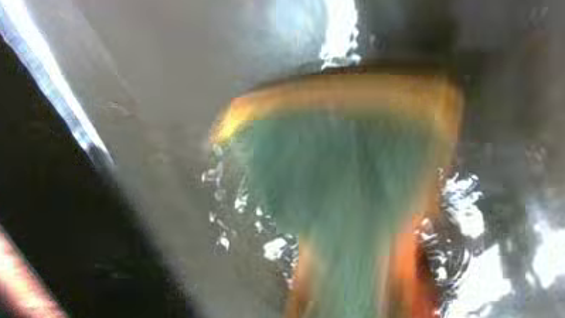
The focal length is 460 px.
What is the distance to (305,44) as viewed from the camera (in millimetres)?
124

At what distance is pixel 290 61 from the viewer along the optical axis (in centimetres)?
12.7

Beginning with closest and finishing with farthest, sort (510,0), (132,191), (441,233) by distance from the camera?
(510,0)
(441,233)
(132,191)

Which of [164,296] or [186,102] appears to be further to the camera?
[164,296]

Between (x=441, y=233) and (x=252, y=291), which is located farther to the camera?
(x=252, y=291)

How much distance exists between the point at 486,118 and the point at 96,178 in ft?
0.395

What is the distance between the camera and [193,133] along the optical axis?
0.469 feet

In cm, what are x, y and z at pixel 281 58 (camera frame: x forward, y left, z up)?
(12.7, 0.0, 2.7)

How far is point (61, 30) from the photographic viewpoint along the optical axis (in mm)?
141

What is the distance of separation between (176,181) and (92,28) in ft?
0.162

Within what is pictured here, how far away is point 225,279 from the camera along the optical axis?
161mm

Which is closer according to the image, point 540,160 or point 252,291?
point 540,160

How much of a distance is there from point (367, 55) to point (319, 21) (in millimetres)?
15

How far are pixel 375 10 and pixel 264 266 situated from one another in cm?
8.8

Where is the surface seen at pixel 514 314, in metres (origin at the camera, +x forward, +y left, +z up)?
(0.137, -0.075, -0.050)

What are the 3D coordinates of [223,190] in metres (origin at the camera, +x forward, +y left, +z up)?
(0.148, 0.018, -0.010)

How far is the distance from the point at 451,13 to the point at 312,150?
0.160 feet

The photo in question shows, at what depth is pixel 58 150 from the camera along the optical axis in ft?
0.483

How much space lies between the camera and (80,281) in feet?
0.464

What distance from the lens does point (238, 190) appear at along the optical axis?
146mm

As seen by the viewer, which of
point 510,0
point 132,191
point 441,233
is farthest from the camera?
point 132,191

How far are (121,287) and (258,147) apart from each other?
0.073 metres

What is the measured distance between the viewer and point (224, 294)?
0.539 ft
